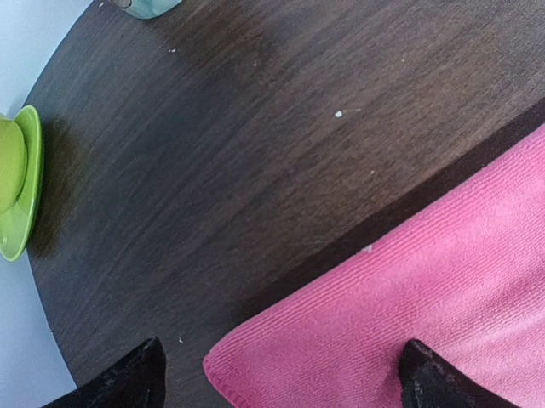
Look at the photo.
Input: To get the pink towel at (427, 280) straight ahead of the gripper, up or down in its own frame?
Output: Up.
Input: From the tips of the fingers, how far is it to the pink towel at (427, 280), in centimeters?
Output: ~5.8 cm.
